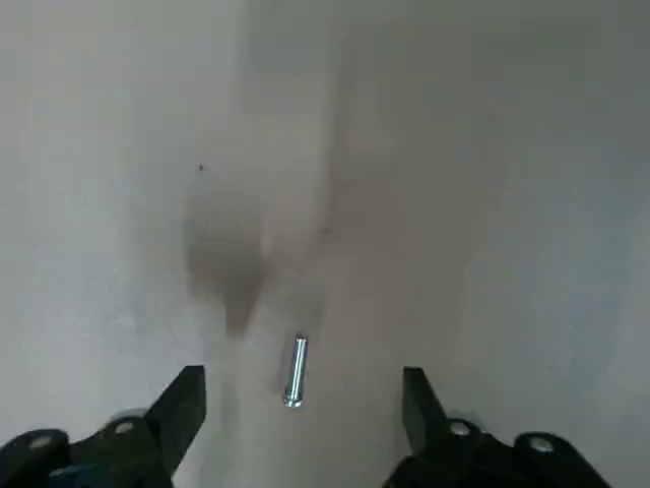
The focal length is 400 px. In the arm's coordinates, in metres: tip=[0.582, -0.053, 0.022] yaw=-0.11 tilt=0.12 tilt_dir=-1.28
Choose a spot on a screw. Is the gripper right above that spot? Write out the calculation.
Screw: pixel (294, 371)
Where the gripper would land: (307, 346)
Offset right in the image: about -0.007 m
Offset up in the image: about -0.013 m
Image right, in the arm's axes = (cos(yaw), sin(yaw)) = (cos(-0.11), sin(-0.11)) = (0.994, -0.110)
Image up, in the arm's axes = (-sin(yaw), cos(yaw)) = (0.110, 0.994)
Move = offset right * image right + offset up * image up = -0.007 * (0.994, -0.110) + (-0.013) * (0.110, 0.994) = (-0.008, -0.012) m
Goal = tip + move = (0.582, -0.053) + (-0.008, -0.012) = (0.574, -0.065) m
Distance to move = sqrt((-0.008)^2 + (-0.012)^2) = 0.014 m
Lined up (within 0.02 m)? 0.014 < 0.02, so yes
